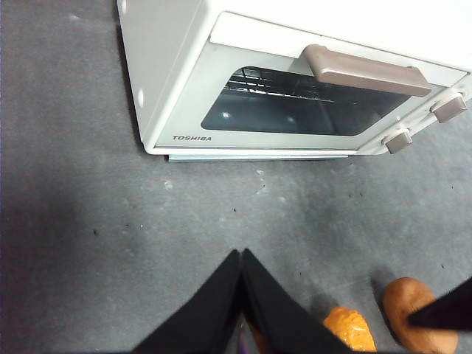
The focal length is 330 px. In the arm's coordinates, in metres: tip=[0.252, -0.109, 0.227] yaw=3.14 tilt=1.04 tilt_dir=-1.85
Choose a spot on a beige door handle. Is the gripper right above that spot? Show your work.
Beige door handle: pixel (332, 66)
Spot straight below the gripper: (137, 348)
Gap right in the image ≈ 0.072 m
Gap up in the image ≈ 0.156 m
Image right, in the arm's axes = (cos(yaw), sin(yaw)) = (cos(3.14), sin(3.14)) = (-1.000, 0.002)
Image up, in the arm's axes = (-sin(yaw), cos(yaw)) = (-0.002, -1.000)
Move = gap right * image right + gap up * image up = 0.072 * (-1.000, 0.002) + 0.156 * (-0.002, -1.000) = (-0.072, -0.156) m
Target = tip + move = (0.252, -0.109) + (-0.072, -0.156) = (0.180, -0.265) m
Distance to move = sqrt((-0.072)^2 + (-0.156)^2) = 0.172 m
Lined up (within 0.02 m)? 0.172 >= 0.02, so no
